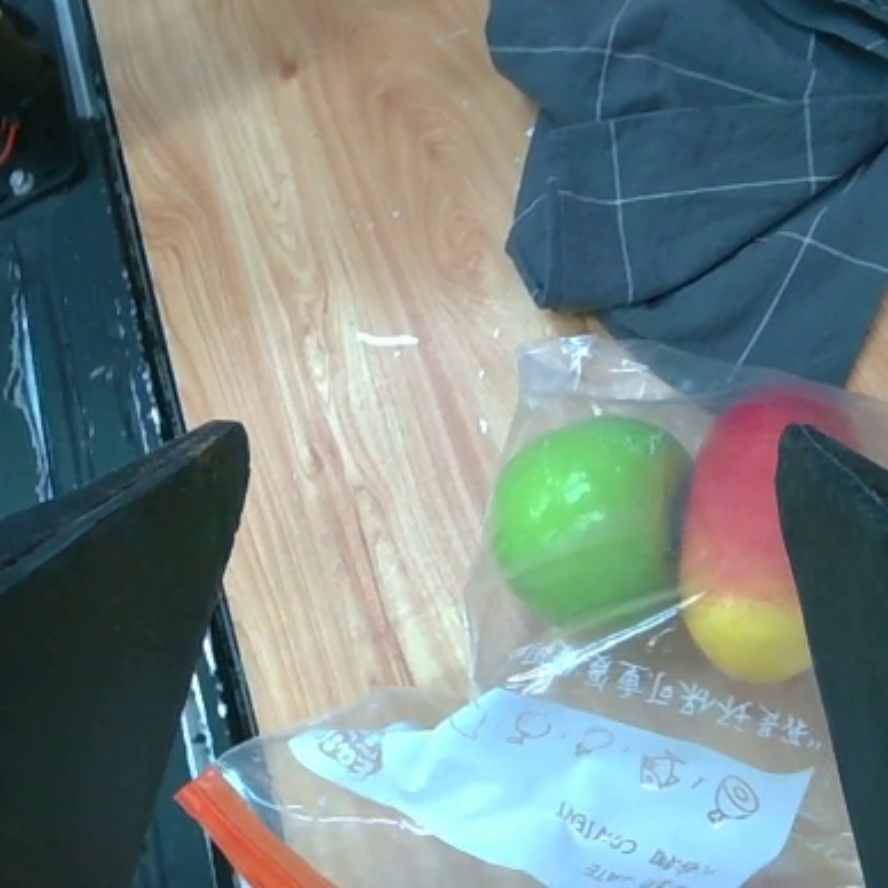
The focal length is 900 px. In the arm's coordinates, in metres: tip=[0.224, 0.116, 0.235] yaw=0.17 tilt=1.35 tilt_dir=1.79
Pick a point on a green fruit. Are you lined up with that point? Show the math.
Green fruit: pixel (586, 503)
Spot straight below the gripper: (630, 615)
Error right in the picture ≈ -0.012 m
Error up in the picture ≈ 0.035 m
Picture right, in the arm's axes = (cos(yaw), sin(yaw)) = (cos(0.17), sin(0.17)) = (0.986, 0.169)
Picture up, in the arm's axes = (-sin(yaw), cos(yaw)) = (-0.169, 0.986)
Move = error right × picture right + error up × picture up = -0.012 × (0.986, 0.169) + 0.035 × (-0.169, 0.986) = (-0.018, 0.032) m
New position = tip + move = (0.224, 0.116) + (-0.018, 0.032) = (0.206, 0.148) m
Distance to move = √((-0.018)² + 0.032²) = 0.037 m
Lined up (within 0.02 m)? 0.037 ≥ 0.02, so no
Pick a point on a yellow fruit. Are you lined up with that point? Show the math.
Yellow fruit: pixel (753, 641)
Spot straight below the gripper: (630, 615)
Error right in the picture ≈ 0.038 m
Error up in the picture ≈ -0.013 m
Picture right, in the arm's axes = (cos(yaw), sin(yaw)) = (cos(0.17), sin(0.17)) = (0.986, 0.169)
Picture up, in the arm's axes = (-sin(yaw), cos(yaw)) = (-0.169, 0.986)
Move = error right × picture right + error up × picture up = 0.038 × (0.986, 0.169) + (-0.013) × (-0.169, 0.986) = (0.040, -0.006) m
New position = tip + move = (0.224, 0.116) + (0.040, -0.006) = (0.264, 0.110) m
Distance to move = √(0.040² + (-0.006)²) = 0.040 m
Lined up (within 0.02 m)? 0.040 ≥ 0.02, so no
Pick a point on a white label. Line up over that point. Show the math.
White label: pixel (561, 795)
Spot straight below the gripper: (630, 615)
Error right in the picture ≈ -0.013 m
Error up in the picture ≈ -0.053 m
Picture right, in the arm's axes = (cos(yaw), sin(yaw)) = (cos(0.17), sin(0.17)) = (0.986, 0.169)
Picture up, in the arm's axes = (-sin(yaw), cos(yaw)) = (-0.169, 0.986)
Move = error right × picture right + error up × picture up = -0.013 × (0.986, 0.169) + (-0.053) × (-0.169, 0.986) = (-0.004, -0.054) m
New position = tip + move = (0.224, 0.116) + (-0.004, -0.054) = (0.220, 0.062) m
Distance to move = √((-0.004)² + (-0.054)²) = 0.054 m
Lined up to begin with (within 0.02 m)? 0.054 ≥ 0.02, so no
